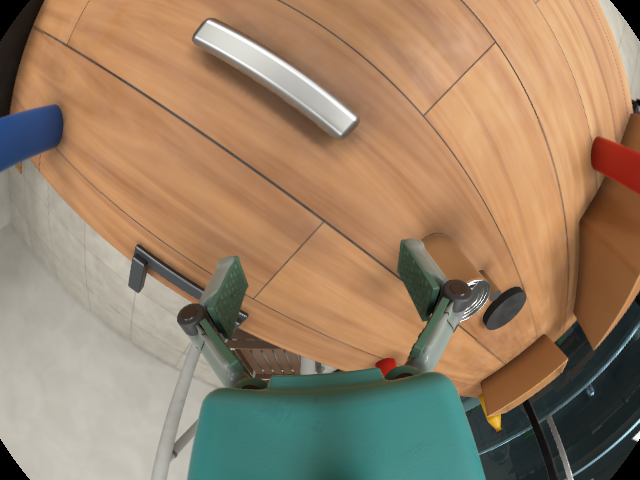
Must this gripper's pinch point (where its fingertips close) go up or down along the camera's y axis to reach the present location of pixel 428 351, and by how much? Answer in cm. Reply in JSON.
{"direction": "down", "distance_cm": 2.5}

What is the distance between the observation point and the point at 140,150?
6.78 inches

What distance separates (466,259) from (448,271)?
2.8 centimetres

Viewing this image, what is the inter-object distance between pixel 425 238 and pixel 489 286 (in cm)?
9.0

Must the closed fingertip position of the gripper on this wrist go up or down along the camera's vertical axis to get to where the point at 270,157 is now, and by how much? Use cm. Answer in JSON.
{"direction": "up", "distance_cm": 8.7}

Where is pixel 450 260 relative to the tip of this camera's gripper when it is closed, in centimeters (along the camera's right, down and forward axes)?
(12.4, 0.5, 5.6)

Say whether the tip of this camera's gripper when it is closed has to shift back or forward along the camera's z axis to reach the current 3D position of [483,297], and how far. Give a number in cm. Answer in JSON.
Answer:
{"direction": "forward", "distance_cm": 4.3}

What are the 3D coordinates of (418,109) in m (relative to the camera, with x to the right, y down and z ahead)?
(0.089, -0.117, 0.168)

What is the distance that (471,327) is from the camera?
1.118 feet

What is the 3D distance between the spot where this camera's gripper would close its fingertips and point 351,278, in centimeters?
13.5

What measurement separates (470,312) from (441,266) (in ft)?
0.204

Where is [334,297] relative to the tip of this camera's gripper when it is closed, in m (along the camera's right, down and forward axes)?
(0.018, 0.057, 0.141)

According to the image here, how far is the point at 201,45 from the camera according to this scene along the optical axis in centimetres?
11.3

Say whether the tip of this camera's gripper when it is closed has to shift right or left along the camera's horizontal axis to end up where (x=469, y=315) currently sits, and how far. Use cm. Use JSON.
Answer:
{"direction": "right", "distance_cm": 15.2}

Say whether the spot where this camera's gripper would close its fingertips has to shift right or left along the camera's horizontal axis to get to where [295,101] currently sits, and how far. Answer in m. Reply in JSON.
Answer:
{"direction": "left", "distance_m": 0.018}

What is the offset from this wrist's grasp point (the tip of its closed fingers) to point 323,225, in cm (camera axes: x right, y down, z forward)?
(0.3, -2.9, 9.0)

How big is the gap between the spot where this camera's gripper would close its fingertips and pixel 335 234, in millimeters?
99

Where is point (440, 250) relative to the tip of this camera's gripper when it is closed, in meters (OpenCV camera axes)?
(0.122, -0.004, 0.072)

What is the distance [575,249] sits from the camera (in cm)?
26.5

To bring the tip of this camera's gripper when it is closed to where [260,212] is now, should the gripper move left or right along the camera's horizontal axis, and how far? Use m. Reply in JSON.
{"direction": "left", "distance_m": 0.059}
